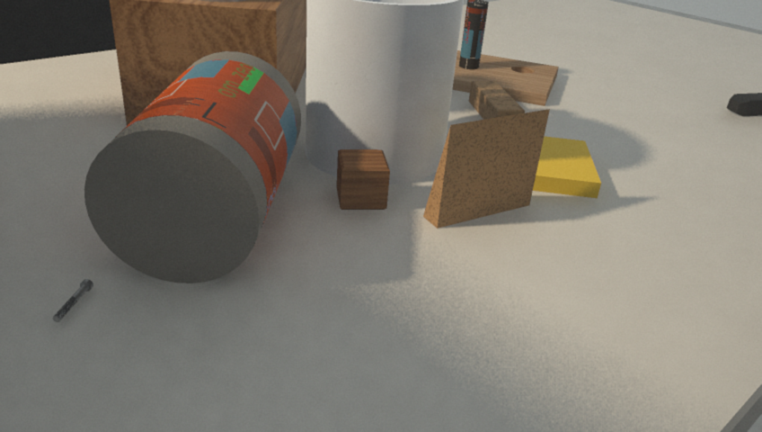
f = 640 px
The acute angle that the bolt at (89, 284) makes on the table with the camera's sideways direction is 83 deg.
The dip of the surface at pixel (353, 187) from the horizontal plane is 90 deg.
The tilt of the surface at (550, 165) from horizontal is 0 deg.
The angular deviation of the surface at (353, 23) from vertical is 0 deg.
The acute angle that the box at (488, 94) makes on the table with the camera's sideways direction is 80 deg.
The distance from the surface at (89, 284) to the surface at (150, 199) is 0.045 meters.
